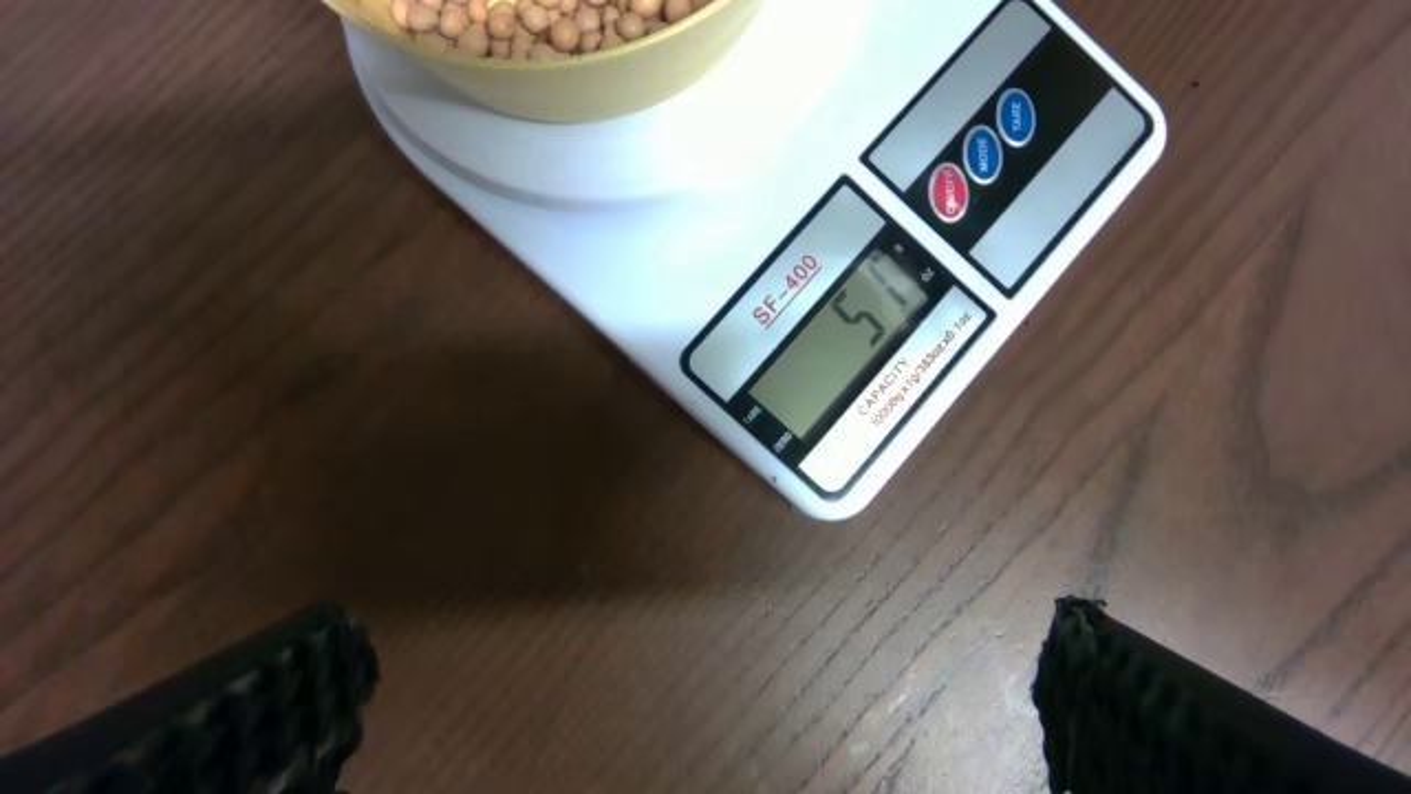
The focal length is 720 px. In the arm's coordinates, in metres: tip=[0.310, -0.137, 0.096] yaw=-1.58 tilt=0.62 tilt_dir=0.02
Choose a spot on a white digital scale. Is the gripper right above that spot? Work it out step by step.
White digital scale: at (810, 230)
Going straight down, the gripper lands at: (713, 587)
Gap right in the image ≈ 0.024 m
Gap up in the image ≈ 0.090 m
Image right, in the arm's axes = (cos(yaw), sin(yaw)) = (cos(-1.58), sin(-1.58)) = (-0.009, -1.000)
Image up, in the arm's axes = (-sin(yaw), cos(yaw)) = (1.000, -0.009)
Move = gap right × image right + gap up × image up = 0.024 × (-0.009, -1.000) + 0.090 × (1.000, -0.009) = (0.090, -0.025) m
New position = tip + move = (0.310, -0.137) + (0.090, -0.025) = (0.400, -0.162) m
Distance to move = √(0.090² + (-0.025)²) = 0.093 m
Lined up (within 0.02 m)? 0.093 ≥ 0.02, so no
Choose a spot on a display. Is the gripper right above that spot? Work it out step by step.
Display: at (869, 309)
Going straight down, the gripper lands at: (713, 587)
Gap right in the image ≈ 0.039 m
Gap up in the image ≈ 0.070 m
Image right, in the arm's axes = (cos(yaw), sin(yaw)) = (cos(-1.58), sin(-1.58)) = (-0.009, -1.000)
Image up, in the arm's axes = (-sin(yaw), cos(yaw)) = (1.000, -0.009)
Move = gap right × image right + gap up × image up = 0.039 × (-0.009, -1.000) + 0.070 × (1.000, -0.009) = (0.070, -0.040) m
New position = tip + move = (0.310, -0.137) + (0.070, -0.040) = (0.380, -0.177) m
Distance to move = √(0.070² + (-0.040)²) = 0.081 m
Lined up (within 0.02 m)? 0.081 ≥ 0.02, so no
